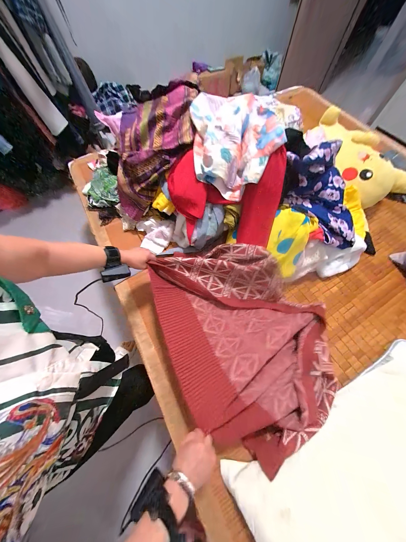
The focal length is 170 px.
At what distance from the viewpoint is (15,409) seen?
159mm

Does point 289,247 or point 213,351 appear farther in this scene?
point 289,247

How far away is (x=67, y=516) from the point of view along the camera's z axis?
1.827 feet

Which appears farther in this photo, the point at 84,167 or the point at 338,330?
the point at 84,167

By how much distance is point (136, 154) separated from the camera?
0.677 m

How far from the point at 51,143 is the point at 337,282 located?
73.90 inches

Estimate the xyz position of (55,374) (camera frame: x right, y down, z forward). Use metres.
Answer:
(-0.171, 0.120, 0.201)

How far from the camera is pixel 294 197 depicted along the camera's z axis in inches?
24.47

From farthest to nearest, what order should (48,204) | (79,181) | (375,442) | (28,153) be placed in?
(48,204)
(28,153)
(79,181)
(375,442)

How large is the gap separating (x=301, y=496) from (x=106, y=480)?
27.59 inches

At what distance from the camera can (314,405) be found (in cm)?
46.6

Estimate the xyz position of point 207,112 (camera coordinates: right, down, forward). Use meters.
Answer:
(0.018, -0.592, 0.646)

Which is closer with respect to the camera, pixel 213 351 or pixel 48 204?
pixel 213 351

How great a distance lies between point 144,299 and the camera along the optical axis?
63.7 cm

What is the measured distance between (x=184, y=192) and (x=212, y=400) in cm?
65.3

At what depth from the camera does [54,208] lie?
143.9 cm

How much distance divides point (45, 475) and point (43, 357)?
0.353 ft

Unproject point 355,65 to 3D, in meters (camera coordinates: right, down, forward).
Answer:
(1.433, -1.930, 1.626)

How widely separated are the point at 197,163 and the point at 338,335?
0.780 meters

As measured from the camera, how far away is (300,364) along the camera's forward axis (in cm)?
51.4

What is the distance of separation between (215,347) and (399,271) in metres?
0.824

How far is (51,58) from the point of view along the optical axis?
89.7 centimetres

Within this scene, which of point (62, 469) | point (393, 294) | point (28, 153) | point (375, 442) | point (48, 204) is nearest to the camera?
point (62, 469)
